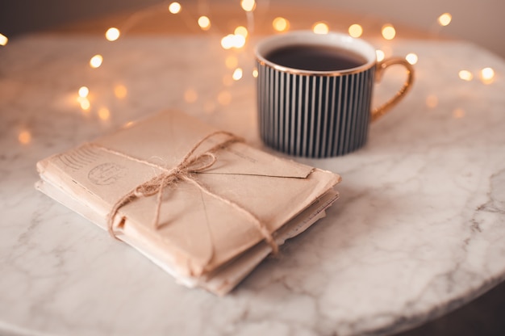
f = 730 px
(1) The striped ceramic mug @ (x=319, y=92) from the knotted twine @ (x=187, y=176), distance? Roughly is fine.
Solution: 4 in
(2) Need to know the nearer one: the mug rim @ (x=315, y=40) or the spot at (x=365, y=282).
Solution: the spot at (x=365, y=282)
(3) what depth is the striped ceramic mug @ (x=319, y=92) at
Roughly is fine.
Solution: 19 in
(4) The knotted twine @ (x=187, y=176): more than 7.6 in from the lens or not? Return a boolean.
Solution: true
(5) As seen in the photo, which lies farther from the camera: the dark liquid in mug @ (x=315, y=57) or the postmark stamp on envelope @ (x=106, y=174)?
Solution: the dark liquid in mug
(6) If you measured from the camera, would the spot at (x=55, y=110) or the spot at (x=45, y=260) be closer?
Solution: the spot at (x=45, y=260)
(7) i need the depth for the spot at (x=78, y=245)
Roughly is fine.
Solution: 17 in
